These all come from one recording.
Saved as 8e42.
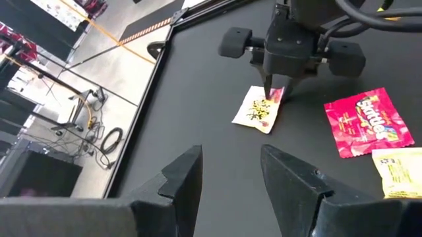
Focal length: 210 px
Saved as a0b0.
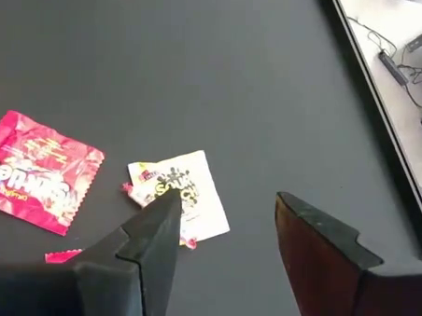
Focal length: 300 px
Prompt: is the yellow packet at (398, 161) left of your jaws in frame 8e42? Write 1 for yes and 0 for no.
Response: 0

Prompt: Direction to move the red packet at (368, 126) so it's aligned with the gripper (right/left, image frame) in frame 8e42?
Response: Left

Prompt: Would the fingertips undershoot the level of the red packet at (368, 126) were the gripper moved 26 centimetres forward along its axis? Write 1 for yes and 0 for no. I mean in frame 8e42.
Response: 0

